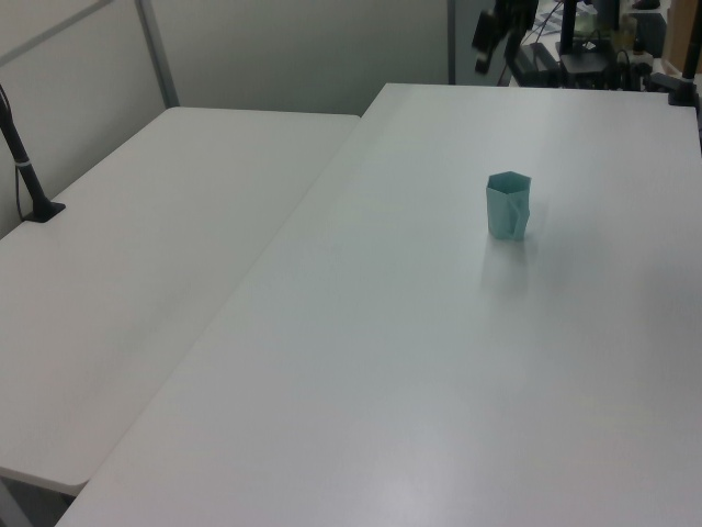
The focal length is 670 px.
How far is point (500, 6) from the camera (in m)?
1.032
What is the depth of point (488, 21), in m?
1.022
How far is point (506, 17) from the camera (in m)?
1.042
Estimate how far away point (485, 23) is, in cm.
102.8
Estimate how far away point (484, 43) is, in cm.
104.4
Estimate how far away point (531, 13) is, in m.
1.106
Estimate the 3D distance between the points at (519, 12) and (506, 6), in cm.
4.5
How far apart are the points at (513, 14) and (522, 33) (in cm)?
7.6
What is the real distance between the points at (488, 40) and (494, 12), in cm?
4.0
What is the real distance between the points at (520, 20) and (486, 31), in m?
0.088
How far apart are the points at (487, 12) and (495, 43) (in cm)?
5.5
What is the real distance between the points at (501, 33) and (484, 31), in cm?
3.6
